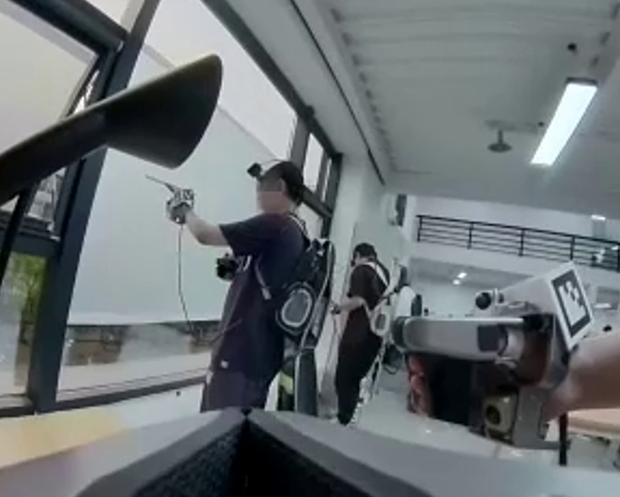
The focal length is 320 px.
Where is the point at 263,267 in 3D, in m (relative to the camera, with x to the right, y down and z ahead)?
(-0.178, 0.076, 1.256)

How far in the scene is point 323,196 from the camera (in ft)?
10.797

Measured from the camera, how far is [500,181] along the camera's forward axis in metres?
3.854

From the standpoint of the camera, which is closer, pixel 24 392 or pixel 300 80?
pixel 24 392

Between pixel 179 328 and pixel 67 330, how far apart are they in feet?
2.269

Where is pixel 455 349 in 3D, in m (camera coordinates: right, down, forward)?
(0.113, 0.076, 0.243)

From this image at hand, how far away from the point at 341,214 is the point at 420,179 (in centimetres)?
138.4

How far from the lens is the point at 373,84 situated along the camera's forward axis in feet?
8.727

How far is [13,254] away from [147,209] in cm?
62.3

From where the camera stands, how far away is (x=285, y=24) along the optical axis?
69.71 inches

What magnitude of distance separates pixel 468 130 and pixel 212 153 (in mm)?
2515

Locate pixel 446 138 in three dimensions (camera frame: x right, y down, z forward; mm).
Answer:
(1426, -1110, 3252)

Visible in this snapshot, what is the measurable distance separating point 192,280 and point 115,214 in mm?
643

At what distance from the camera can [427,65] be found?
2.289 m

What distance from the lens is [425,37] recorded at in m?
2.010

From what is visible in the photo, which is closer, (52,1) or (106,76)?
(52,1)

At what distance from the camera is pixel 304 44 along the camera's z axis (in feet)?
6.348

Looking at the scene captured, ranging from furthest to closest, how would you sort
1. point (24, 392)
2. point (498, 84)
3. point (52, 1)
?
point (498, 84) → point (24, 392) → point (52, 1)

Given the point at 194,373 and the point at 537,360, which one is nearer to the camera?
the point at 537,360

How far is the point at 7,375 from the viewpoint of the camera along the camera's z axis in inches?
32.78

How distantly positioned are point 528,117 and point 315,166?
195.9 cm

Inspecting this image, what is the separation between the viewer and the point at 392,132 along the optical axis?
133.03 inches

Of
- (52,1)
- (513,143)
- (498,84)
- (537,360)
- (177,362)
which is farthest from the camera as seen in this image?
(513,143)
